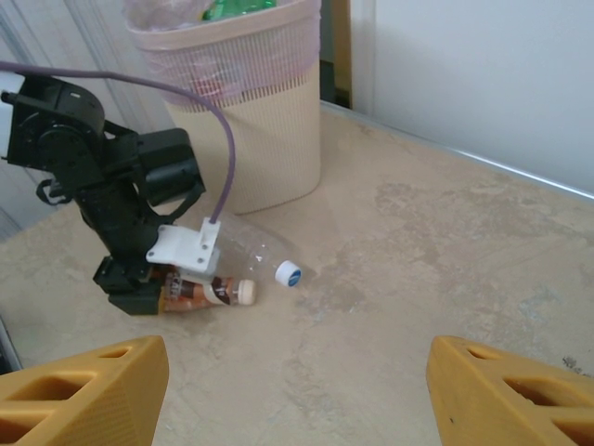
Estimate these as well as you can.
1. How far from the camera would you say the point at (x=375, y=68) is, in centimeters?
80.1 cm
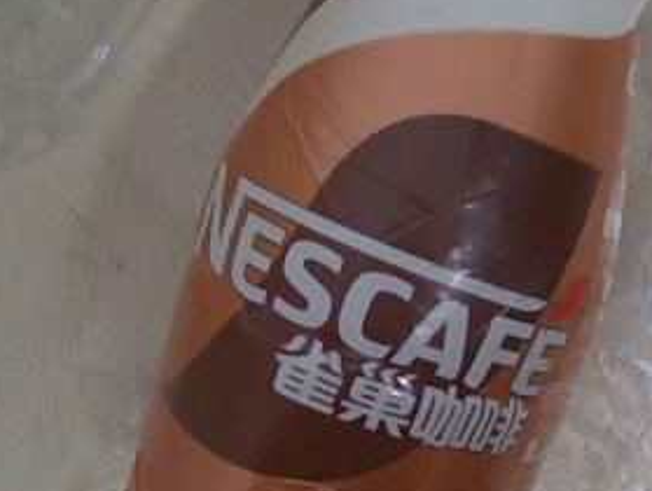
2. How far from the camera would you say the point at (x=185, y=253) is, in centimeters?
17.0 cm
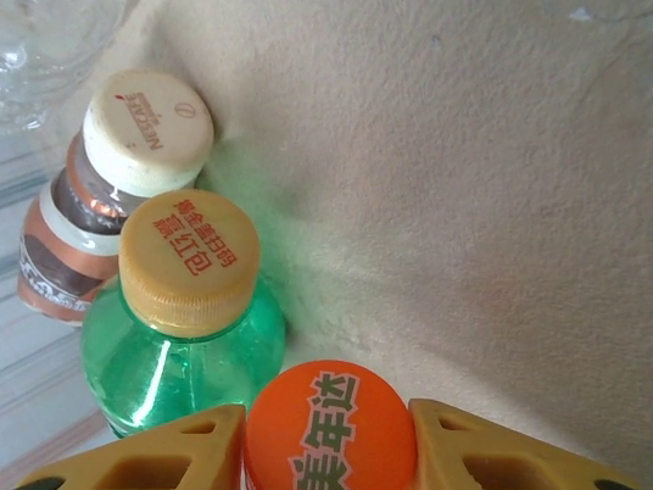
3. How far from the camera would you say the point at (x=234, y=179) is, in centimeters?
14.4 cm
